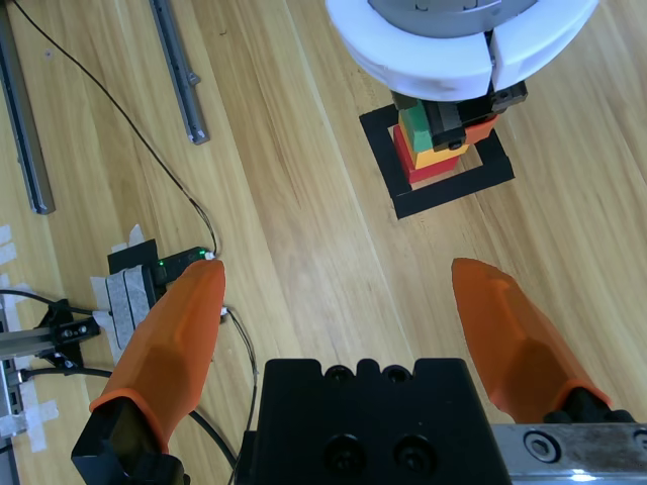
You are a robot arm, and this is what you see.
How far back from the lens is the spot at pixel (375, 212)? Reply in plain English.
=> The distance from the camera to the spot at pixel (375, 212) is 34.9 cm.
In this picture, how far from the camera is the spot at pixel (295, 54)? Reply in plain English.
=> The spot at pixel (295, 54) has a depth from the camera of 37.7 cm.
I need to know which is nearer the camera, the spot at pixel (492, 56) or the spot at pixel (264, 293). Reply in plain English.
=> In this photo, of the spot at pixel (492, 56) and the spot at pixel (264, 293), the one closer to the camera is the spot at pixel (492, 56).
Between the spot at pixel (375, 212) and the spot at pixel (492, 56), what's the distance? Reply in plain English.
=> The distance from the spot at pixel (375, 212) to the spot at pixel (492, 56) is 23.1 cm.
